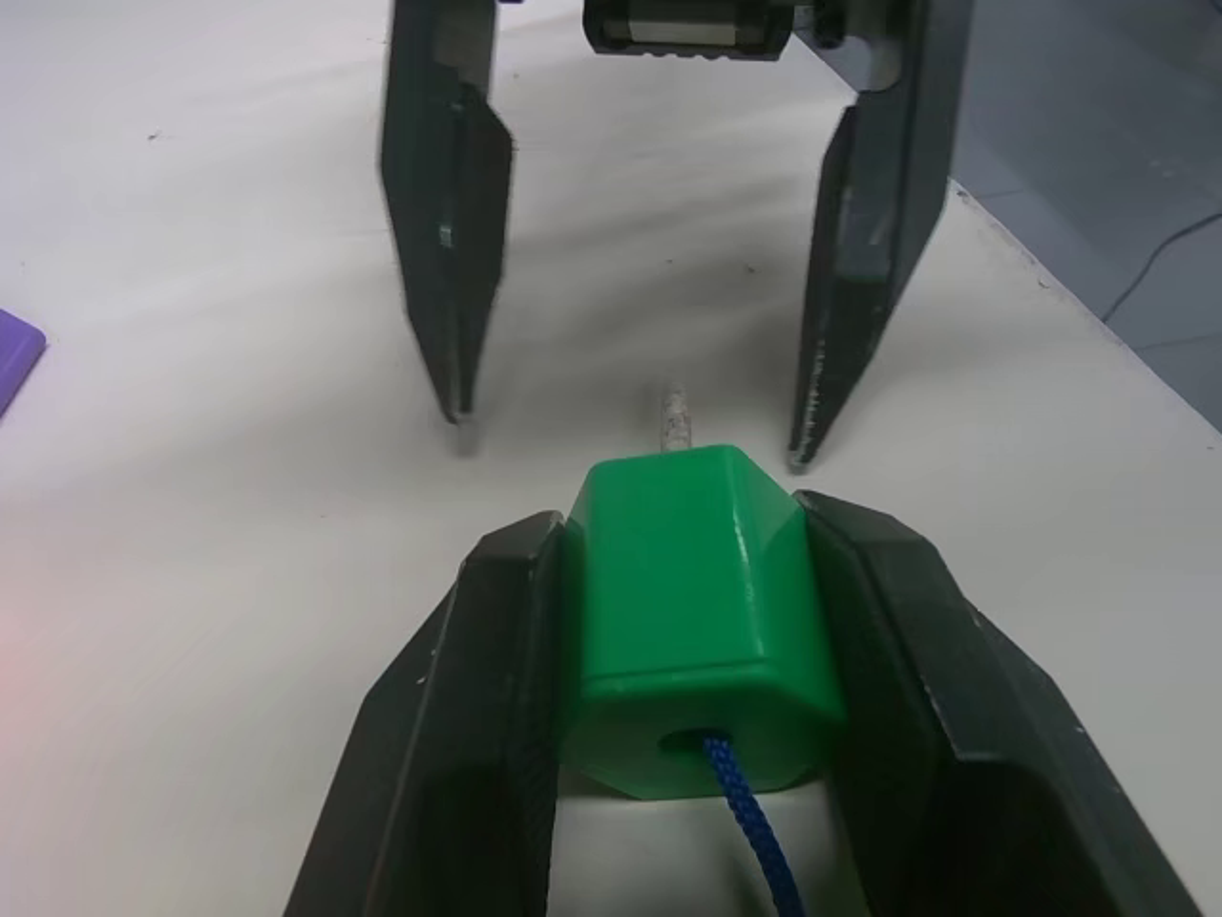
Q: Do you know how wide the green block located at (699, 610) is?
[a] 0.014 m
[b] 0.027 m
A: [b]
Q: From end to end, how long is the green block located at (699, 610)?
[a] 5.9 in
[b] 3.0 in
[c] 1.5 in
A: [c]
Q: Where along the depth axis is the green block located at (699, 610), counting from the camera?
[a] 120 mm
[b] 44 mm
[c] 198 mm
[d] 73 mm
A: [d]
